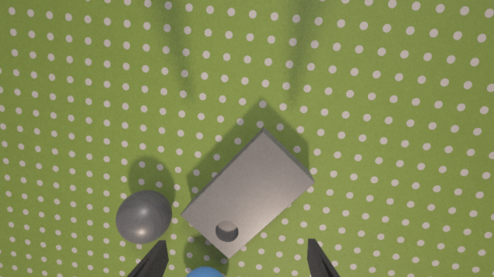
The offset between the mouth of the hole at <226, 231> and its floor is 0.6cm.
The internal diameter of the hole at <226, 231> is 1.7cm.
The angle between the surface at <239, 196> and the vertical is 90°.
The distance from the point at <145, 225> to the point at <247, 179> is 7.8cm.
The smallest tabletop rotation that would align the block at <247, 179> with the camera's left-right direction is 46°.
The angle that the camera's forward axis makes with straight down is 12°.
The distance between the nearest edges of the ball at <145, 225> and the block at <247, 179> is 1.1cm.
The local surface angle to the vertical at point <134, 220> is 68°.
